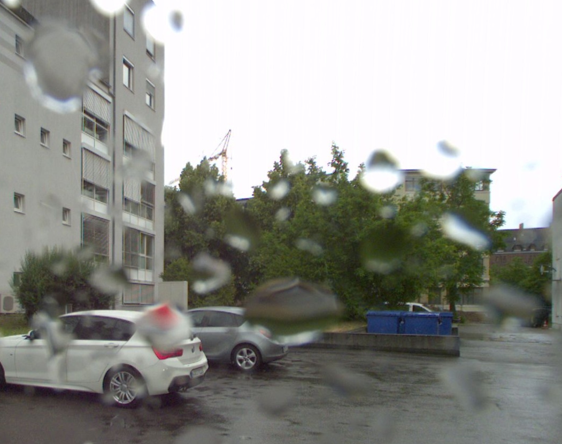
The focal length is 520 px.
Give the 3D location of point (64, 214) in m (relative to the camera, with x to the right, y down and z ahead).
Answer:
(-9.78, -0.53, 22.37)

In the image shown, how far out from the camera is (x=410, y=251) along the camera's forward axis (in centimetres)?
2814

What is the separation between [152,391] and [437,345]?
11.1 meters

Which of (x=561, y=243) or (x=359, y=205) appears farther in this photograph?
(x=561, y=243)

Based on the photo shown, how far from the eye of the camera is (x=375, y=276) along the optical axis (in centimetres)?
2687

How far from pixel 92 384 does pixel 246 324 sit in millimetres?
5385

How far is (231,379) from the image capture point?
10.5 metres

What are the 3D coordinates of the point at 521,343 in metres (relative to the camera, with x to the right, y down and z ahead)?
(10.04, 5.43, 25.80)

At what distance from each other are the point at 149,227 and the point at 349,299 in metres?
12.9

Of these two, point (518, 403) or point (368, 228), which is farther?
point (368, 228)

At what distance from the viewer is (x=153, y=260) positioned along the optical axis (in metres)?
31.8

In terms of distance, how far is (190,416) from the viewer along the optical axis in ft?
23.0

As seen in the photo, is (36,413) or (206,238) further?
(206,238)

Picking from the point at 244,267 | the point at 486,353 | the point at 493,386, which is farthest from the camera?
the point at 244,267

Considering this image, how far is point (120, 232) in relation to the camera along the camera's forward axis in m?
27.3

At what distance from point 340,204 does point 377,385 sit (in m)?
16.7

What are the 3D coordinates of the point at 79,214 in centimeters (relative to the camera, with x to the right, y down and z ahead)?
(-944, -54, 2326)

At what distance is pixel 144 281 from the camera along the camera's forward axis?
2983cm

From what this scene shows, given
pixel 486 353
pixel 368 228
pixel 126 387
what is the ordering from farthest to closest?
pixel 368 228 > pixel 486 353 > pixel 126 387

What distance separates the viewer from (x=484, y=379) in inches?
479

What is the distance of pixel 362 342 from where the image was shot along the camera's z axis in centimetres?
1688

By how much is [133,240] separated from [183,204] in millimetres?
13453

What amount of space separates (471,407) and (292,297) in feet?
58.7
